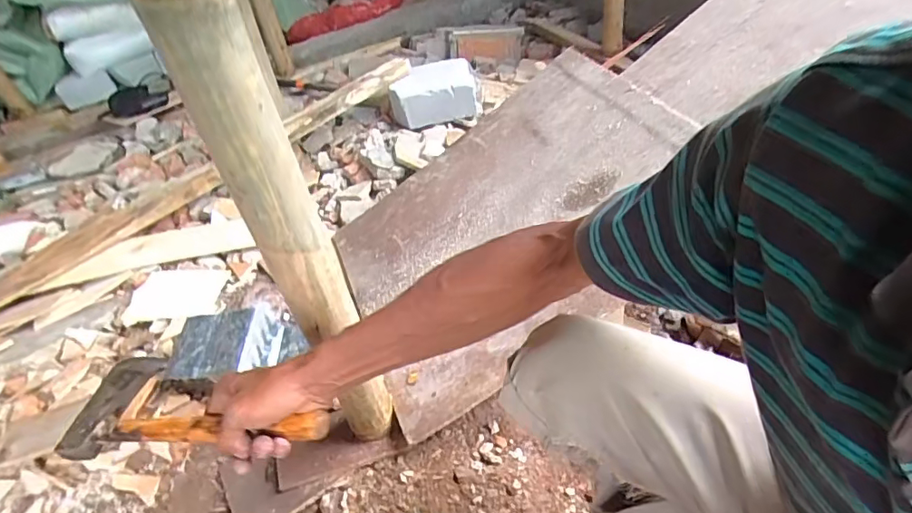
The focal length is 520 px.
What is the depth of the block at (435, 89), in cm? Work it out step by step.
Edges: (389, 101), (479, 85)
True size ≈ 26.1 cm
Apparent size = √((479 − 389)² + (101 − 85)²) = 91 px
Distance from the camera = focal length × true size / apparent size = 520 × 26.1 / 91 = 149.1 cm
